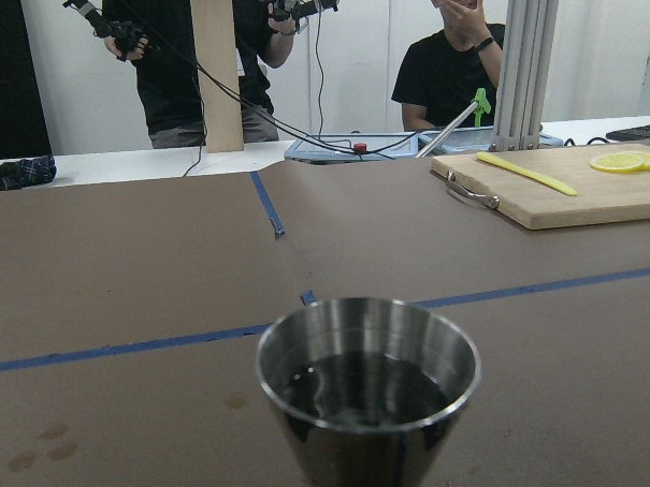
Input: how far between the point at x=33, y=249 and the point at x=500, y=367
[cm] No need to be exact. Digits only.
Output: 41
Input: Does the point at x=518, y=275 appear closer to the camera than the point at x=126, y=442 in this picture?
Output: no
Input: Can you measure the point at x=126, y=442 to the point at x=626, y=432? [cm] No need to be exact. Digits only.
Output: 25
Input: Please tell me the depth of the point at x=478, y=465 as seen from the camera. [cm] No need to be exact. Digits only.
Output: 24
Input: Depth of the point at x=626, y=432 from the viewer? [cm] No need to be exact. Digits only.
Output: 26
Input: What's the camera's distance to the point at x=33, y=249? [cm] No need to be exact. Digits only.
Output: 46
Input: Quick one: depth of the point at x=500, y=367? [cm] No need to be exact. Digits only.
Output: 30
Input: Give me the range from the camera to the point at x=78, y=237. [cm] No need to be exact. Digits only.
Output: 48
